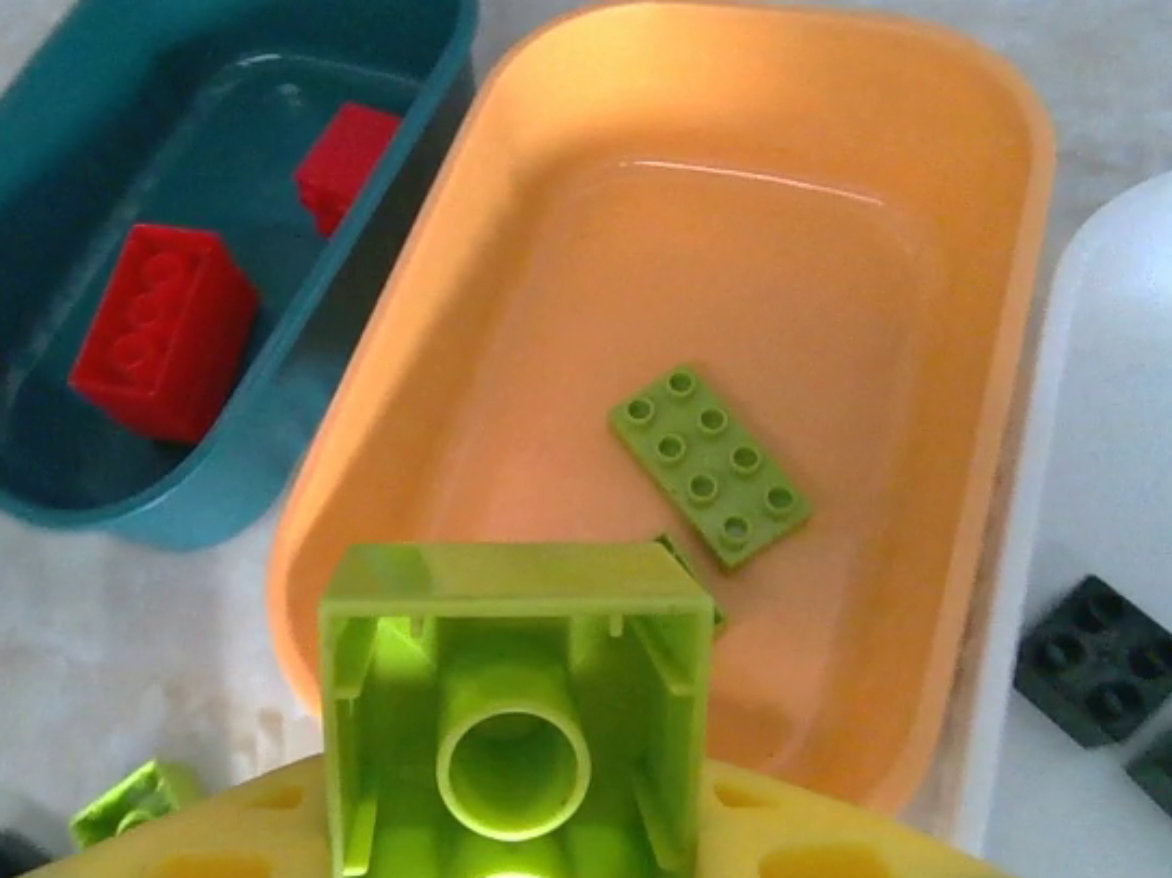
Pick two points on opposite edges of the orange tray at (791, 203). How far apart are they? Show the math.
Physical size: about 16.3 cm
Edges: (372, 321), (1003, 434)
Size in pixels = sqrt((1003 - 372)^2 + (434 - 321)^2) = 641 px
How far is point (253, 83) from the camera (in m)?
0.38
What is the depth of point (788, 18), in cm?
25.6
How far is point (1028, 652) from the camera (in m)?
0.22
